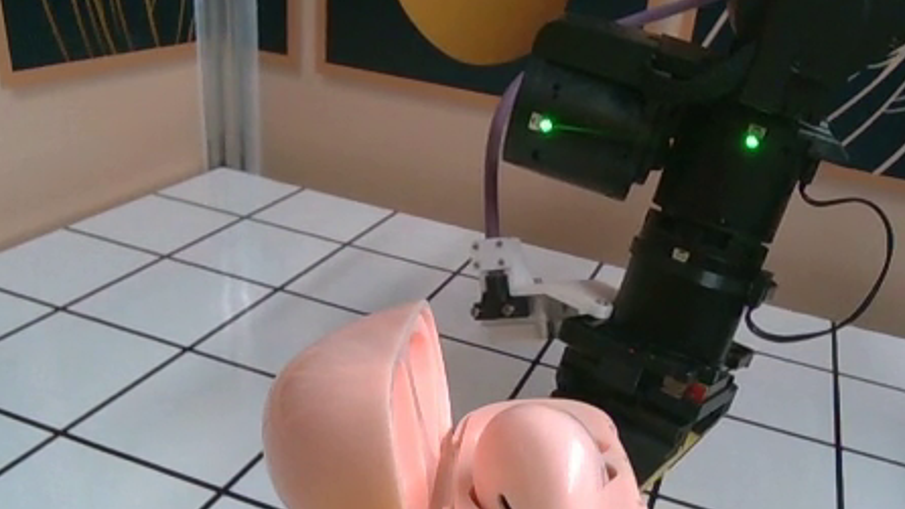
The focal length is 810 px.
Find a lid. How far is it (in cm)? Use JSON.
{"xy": [358, 406], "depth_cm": 7.3}
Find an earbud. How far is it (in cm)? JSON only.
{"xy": [538, 461], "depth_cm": 7.5}
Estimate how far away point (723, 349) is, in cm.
35.8
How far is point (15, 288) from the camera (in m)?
0.540
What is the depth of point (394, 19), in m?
0.755
